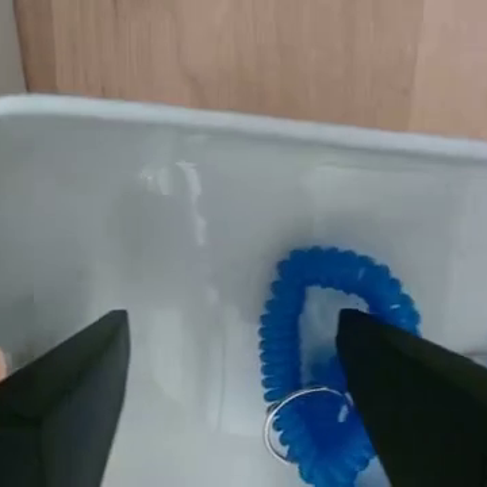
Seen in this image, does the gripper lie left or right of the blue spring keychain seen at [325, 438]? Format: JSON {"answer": "left"}
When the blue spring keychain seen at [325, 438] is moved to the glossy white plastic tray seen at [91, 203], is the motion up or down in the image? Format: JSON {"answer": "up"}
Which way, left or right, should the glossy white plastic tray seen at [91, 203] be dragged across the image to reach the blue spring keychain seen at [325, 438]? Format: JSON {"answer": "right"}
